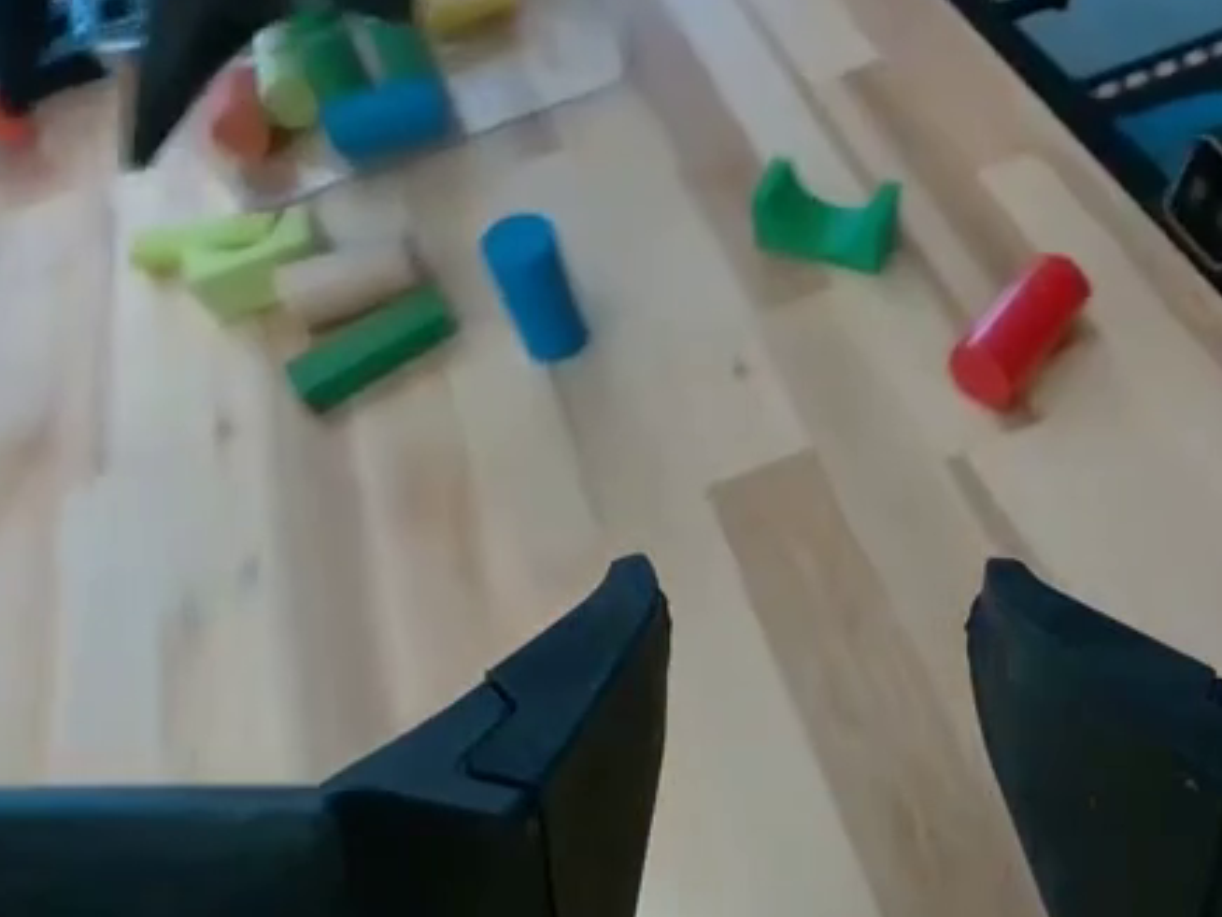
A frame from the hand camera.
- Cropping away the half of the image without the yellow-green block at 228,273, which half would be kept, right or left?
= left
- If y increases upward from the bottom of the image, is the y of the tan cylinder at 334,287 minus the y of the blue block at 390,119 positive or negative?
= negative
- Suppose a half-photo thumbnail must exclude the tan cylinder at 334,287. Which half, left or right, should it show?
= right
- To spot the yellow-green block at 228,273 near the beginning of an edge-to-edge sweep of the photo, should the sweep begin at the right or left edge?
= left
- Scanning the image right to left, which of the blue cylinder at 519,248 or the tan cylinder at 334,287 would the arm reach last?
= the tan cylinder
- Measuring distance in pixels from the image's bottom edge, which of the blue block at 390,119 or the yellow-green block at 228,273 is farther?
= the blue block
